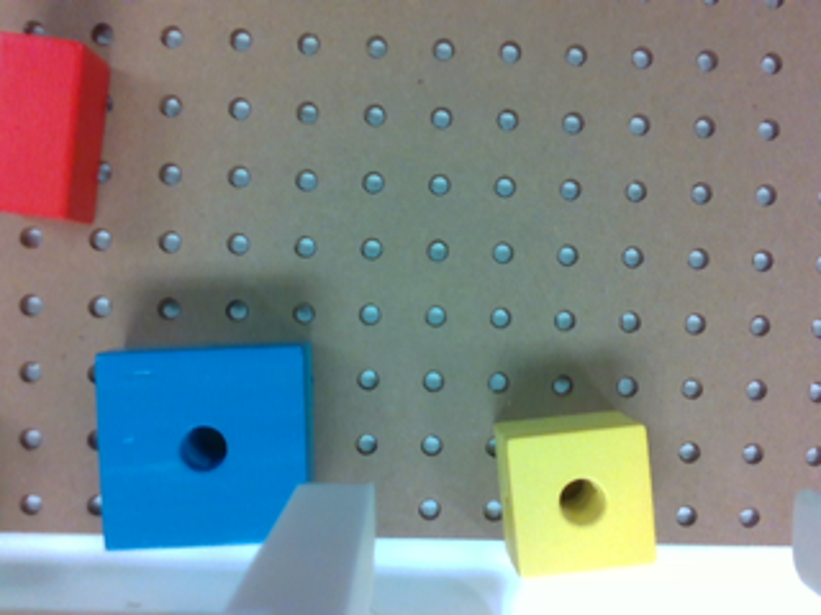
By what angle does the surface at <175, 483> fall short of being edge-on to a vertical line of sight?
89°
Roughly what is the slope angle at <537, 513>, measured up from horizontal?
1°
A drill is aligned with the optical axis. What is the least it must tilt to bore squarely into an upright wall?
87°
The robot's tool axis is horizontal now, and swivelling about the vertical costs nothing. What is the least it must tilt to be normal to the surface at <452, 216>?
90°
